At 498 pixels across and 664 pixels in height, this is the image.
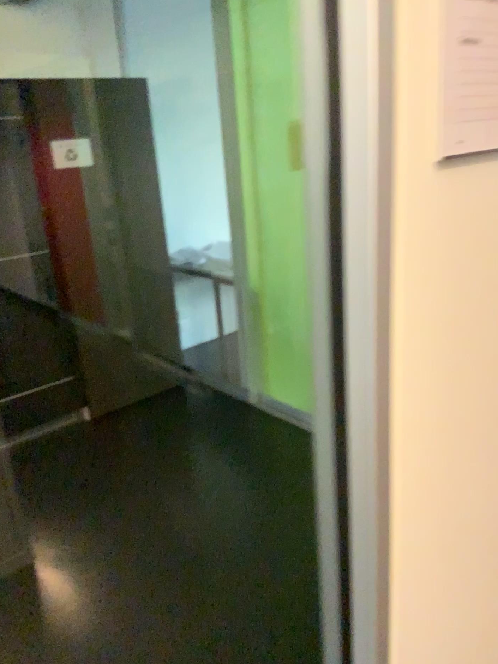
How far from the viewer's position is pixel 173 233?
4.25m

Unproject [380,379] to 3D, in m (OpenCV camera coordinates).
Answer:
(0.14, 0.05, 0.60)

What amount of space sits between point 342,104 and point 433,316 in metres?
0.26

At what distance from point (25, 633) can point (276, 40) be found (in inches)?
103

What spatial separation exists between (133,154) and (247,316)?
3.72ft

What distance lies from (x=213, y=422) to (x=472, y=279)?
2717 millimetres

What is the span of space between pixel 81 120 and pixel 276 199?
3.71 ft

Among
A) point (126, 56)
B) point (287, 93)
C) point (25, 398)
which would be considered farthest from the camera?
point (126, 56)

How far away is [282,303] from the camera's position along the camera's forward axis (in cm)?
307

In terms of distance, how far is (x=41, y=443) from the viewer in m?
3.15

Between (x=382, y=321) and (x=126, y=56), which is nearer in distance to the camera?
(x=382, y=321)

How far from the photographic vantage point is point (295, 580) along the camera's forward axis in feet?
6.81

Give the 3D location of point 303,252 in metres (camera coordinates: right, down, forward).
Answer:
(0.26, -0.38, 2.75)

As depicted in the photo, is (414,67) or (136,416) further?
(136,416)

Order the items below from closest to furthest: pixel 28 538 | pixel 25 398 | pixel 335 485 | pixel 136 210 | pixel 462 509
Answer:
pixel 335 485, pixel 462 509, pixel 28 538, pixel 25 398, pixel 136 210

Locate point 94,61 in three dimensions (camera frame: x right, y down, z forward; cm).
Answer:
(-97, -170, 355)

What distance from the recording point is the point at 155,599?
2044 mm

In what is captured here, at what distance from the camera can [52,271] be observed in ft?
10.1

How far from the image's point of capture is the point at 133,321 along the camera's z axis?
137 inches

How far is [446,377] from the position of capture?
0.70 metres

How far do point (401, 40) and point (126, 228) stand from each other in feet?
9.64

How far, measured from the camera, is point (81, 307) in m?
3.22

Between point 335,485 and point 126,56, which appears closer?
point 335,485
